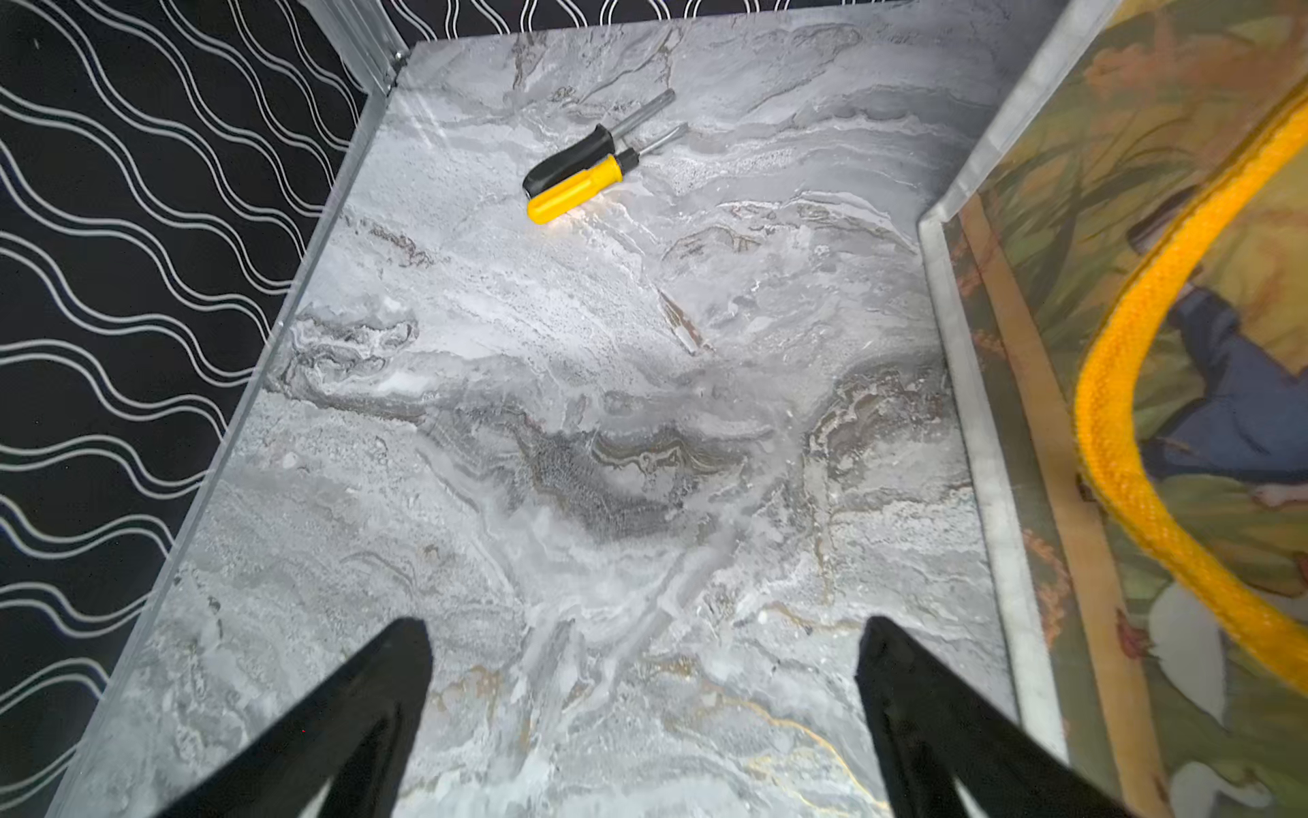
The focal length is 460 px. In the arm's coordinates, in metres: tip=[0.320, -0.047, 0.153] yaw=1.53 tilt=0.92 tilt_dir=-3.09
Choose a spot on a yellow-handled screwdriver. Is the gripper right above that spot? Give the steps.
Yellow-handled screwdriver: pixel (573, 191)
Spot straight below the gripper: (683, 634)
Error right in the image ≈ -0.067 m
Error up in the image ≈ 0.270 m
Image right, in the arm's axes = (cos(yaw), sin(yaw)) = (cos(1.53), sin(1.53)) = (0.041, 0.999)
Image up, in the arm's axes = (-sin(yaw), cos(yaw)) = (-0.999, 0.041)
Move = error right * image right + error up * image up = -0.067 * (0.041, 0.999) + 0.270 * (-0.999, 0.041) = (-0.272, -0.056) m
Goal = tip + move = (0.320, -0.047) + (-0.272, -0.056) = (0.048, -0.103) m
Length of the move = sqrt((-0.272)^2 + (-0.056)^2) = 0.278 m
Lined up (within 0.02 m)? 0.278 >= 0.02, so no
